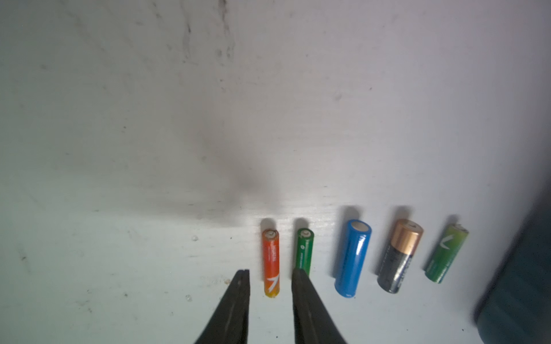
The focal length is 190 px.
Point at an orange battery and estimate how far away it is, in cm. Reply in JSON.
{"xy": [271, 262], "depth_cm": 11.3}
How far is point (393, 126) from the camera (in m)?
0.105
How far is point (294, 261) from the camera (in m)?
0.128
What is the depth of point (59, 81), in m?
0.079
